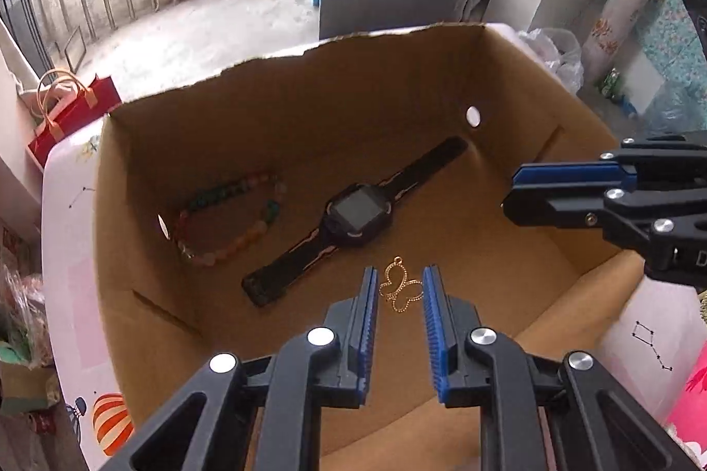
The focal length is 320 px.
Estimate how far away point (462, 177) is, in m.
0.277
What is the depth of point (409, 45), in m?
0.215
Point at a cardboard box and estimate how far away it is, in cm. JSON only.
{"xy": [342, 112], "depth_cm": 23.5}
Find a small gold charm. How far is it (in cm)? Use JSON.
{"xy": [391, 297], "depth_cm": 20.9}
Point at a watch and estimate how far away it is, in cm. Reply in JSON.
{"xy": [357, 213], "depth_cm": 22.2}
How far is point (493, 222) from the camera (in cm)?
25.7
